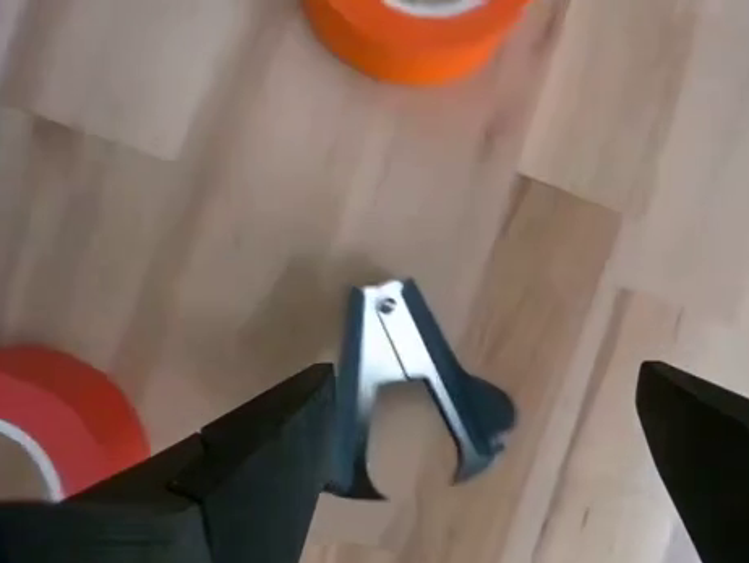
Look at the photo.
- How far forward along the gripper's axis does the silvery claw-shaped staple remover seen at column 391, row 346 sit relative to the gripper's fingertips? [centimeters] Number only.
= 3.0
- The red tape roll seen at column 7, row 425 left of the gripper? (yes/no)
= Yes.
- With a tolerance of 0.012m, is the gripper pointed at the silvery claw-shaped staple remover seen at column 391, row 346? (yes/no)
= No.
